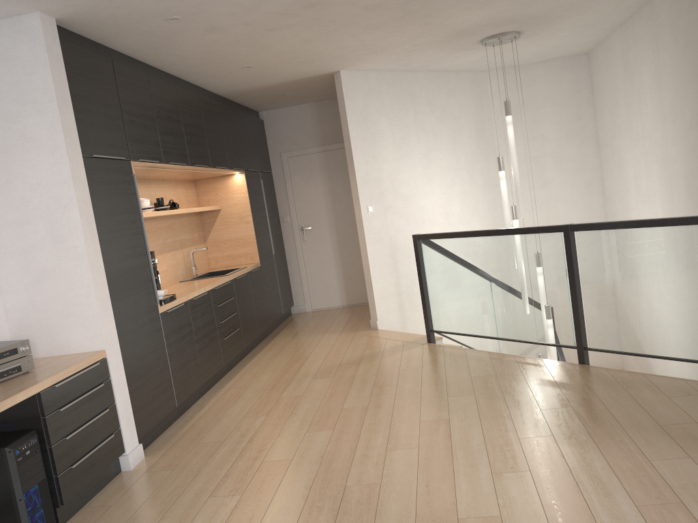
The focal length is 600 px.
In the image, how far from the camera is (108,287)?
12.1 ft

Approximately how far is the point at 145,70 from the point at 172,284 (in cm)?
208

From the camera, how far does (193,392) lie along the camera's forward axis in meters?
4.80

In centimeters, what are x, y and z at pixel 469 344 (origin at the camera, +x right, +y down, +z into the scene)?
(116, 80, 584)

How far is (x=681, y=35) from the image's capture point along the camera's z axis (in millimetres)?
4721

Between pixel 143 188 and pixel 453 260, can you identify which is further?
pixel 143 188

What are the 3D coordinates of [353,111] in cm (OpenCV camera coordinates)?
(5, -155, 622)

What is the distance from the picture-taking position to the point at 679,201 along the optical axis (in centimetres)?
520

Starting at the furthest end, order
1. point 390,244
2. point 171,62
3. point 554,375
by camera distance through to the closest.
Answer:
point 390,244 > point 171,62 > point 554,375

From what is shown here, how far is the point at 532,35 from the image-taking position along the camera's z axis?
588 cm

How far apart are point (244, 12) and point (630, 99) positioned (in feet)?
13.5

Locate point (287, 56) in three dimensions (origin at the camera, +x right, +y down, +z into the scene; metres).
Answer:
(-0.53, -1.77, 5.24)

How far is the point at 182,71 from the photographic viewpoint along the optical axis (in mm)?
5170

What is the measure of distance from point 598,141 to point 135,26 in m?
5.62

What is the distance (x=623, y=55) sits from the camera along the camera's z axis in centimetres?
609

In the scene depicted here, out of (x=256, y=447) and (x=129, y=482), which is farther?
(x=256, y=447)

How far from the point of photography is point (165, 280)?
5779 millimetres

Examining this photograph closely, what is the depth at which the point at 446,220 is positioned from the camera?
7015 mm

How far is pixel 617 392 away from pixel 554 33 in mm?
3788

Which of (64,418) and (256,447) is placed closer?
(64,418)

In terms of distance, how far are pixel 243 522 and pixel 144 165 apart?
268 centimetres

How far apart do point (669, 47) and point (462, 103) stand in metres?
2.57

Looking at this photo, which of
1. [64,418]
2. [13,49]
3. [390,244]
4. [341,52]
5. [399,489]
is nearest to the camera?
[399,489]
